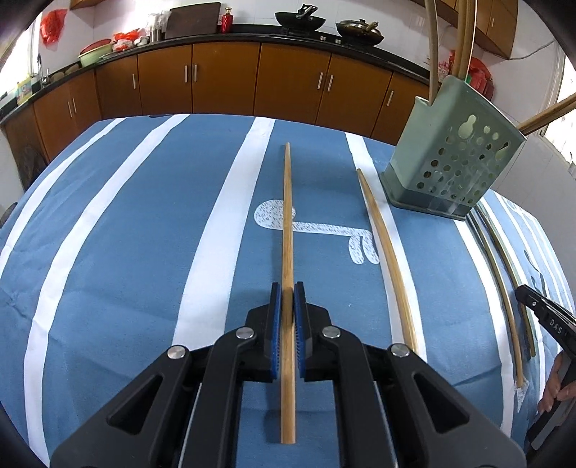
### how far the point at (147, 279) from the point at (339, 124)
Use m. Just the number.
1.393

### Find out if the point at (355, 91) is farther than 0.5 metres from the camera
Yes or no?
yes

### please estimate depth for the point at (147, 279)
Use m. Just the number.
0.120

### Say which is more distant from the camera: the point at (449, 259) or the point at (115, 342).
point at (449, 259)

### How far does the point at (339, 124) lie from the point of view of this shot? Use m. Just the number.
1.245

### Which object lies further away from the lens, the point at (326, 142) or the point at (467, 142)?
point at (326, 142)

